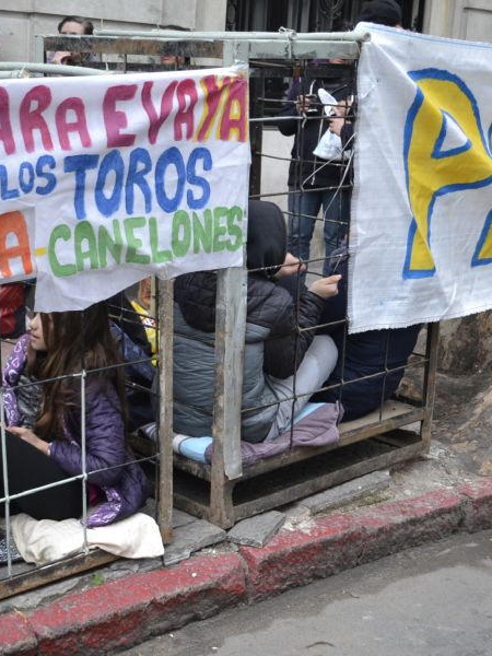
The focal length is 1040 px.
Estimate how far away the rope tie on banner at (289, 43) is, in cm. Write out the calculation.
Edge pixels: (280, 26), (291, 59)
Physical size ≈ 13.5 cm
Size in pixels = √((291 - 280)² + (59 - 26)²) = 35 px
Distance = focal length · physical size / size in pixels = 1040 · 13.5 / 35 = 401.1 cm
